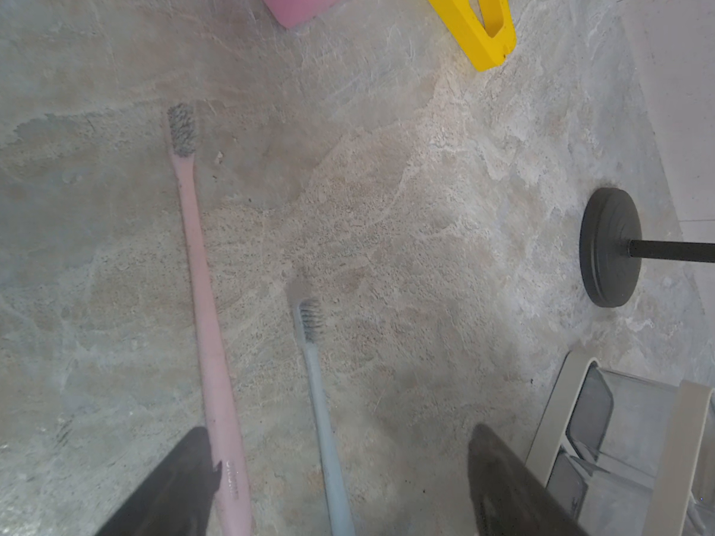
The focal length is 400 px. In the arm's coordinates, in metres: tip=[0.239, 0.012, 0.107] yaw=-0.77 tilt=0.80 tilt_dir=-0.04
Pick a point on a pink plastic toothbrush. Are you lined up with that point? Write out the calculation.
Pink plastic toothbrush: pixel (205, 305)
Where the gripper would land if lowered vertically: (209, 344)
Error right in the picture ~ -0.002 m
Error up in the picture ~ 0.015 m
Picture right, in the arm's axes = (cos(yaw), sin(yaw)) = (cos(-0.77), sin(-0.77)) = (0.718, -0.696)
Picture up, in the arm's axes = (-sin(yaw), cos(yaw)) = (0.696, 0.718)
Move = error right * picture right + error up * picture up = -0.002 * (0.718, -0.696) + 0.015 * (0.696, 0.718) = (0.009, 0.012) m
Target = tip + move = (0.239, 0.012) + (0.009, 0.012) = (0.248, 0.024) m
Length of the move = sqrt(0.009**2 + 0.012**2) = 0.015 m
Lined up (within 0.02 m)? 0.015 < 0.02, so yes
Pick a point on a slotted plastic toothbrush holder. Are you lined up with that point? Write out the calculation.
Slotted plastic toothbrush holder: pixel (677, 454)
Where the gripper would land if lowered vertically: (209, 344)
Error right in the picture ~ 0.286 m
Error up in the picture ~ -0.099 m
Picture right, in the arm's axes = (cos(yaw), sin(yaw)) = (cos(-0.77), sin(-0.77)) = (0.718, -0.696)
Picture up, in the arm's axes = (-sin(yaw), cos(yaw)) = (0.696, 0.718)
Move = error right * picture right + error up * picture up = 0.286 * (0.718, -0.696) + (-0.099) * (0.696, 0.718) = (0.136, -0.270) m
Target = tip + move = (0.239, 0.012) + (0.136, -0.270) = (0.375, -0.258) m
Length of the move = sqrt(0.136**2 + (-0.270)**2) = 0.302 m
Lined up (within 0.02 m)? 0.302 >= 0.02, so no
